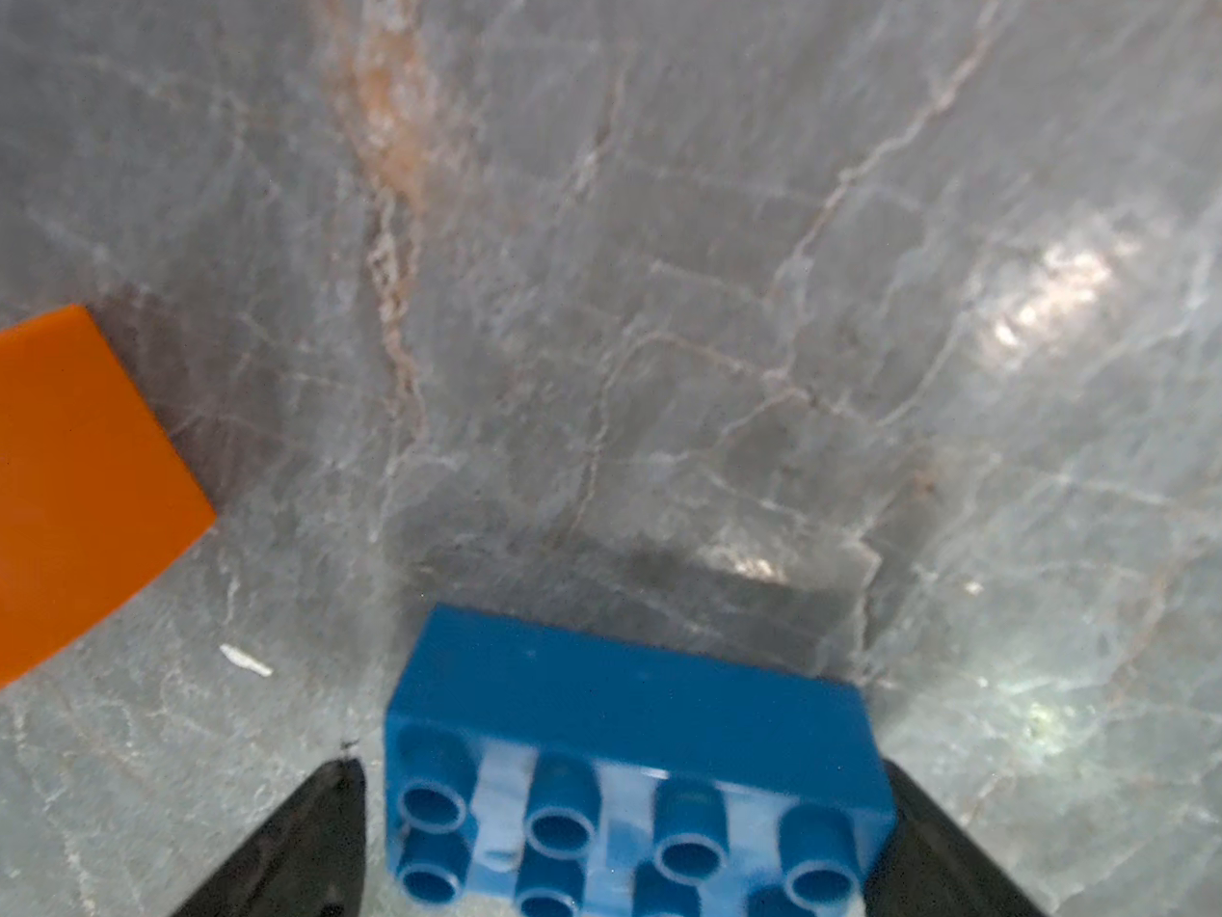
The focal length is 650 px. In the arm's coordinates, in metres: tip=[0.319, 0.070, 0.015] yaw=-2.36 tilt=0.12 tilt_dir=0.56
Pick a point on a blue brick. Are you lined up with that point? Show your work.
Blue brick: pixel (634, 708)
Spot straight below the gripper: (615, 794)
Gap right in the picture ≈ 0.003 m
Gap up in the picture ≈ 0.020 m
Picture right, in the arm's axes = (cos(yaw), sin(yaw)) = (cos(-2.36), sin(-2.36)) = (-0.710, -0.704)
Picture up, in the arm's axes = (-sin(yaw), cos(yaw)) = (0.704, -0.710)
Move = gap right × picture right + gap up × picture up = 0.003 × (-0.710, -0.704) + 0.020 × (0.704, -0.710) = (0.012, -0.016) m
New position = tip + move = (0.319, 0.070) + (0.012, -0.016) = (0.331, 0.054) m
Length of the move = √(0.012² + (-0.016)²) = 0.02000 m
Lined up (within 0.02 m)? 0.02000 ≥ 0.02, so no
